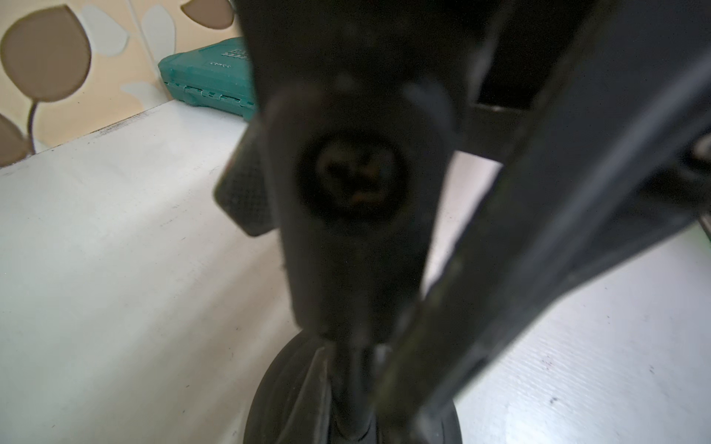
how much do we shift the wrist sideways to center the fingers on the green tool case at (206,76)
For the green tool case at (206,76): 21.4 centimetres to the left.

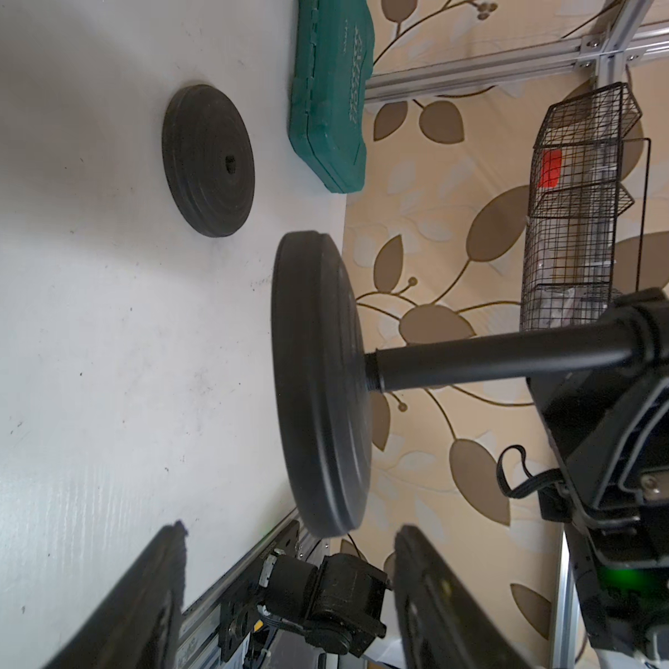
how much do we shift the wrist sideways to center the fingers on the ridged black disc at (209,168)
For the ridged black disc at (209,168): 6.5 centimetres to the left.

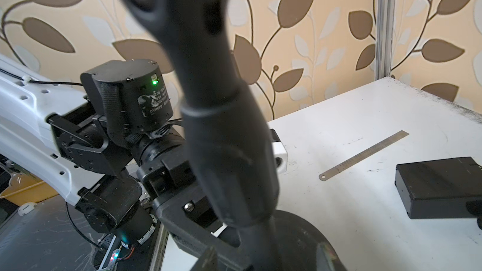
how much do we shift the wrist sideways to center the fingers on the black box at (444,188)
For the black box at (444,188): 25.1 centimetres to the right.

